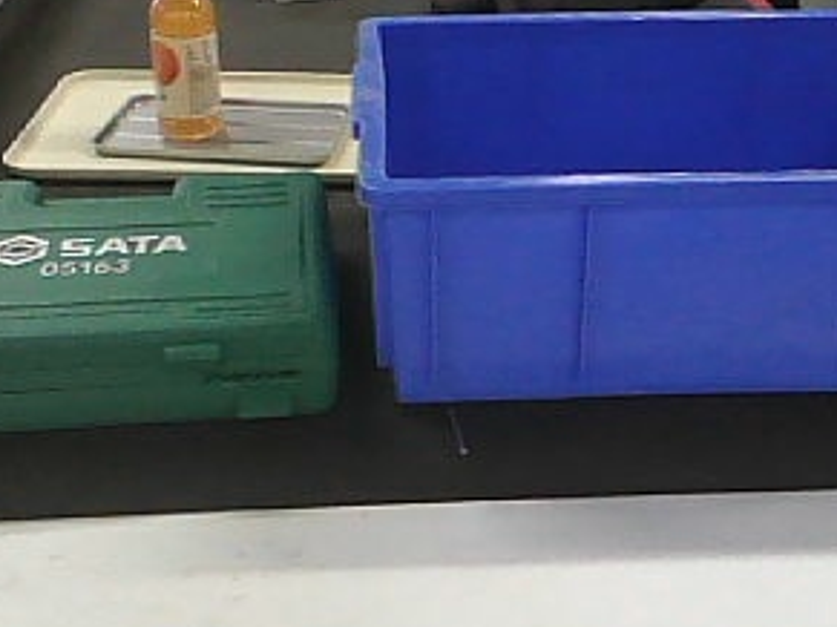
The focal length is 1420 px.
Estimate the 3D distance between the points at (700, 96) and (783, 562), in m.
0.462
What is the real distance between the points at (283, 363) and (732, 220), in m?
0.308
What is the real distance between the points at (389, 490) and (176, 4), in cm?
58.6
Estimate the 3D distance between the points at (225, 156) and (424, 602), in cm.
58.0
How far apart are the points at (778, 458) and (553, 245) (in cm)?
21.5
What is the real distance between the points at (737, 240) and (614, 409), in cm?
15.0
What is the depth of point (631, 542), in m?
0.906
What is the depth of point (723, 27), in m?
1.184
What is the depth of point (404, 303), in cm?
93.5
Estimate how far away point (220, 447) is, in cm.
94.5
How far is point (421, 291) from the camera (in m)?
0.929
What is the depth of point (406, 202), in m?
0.888
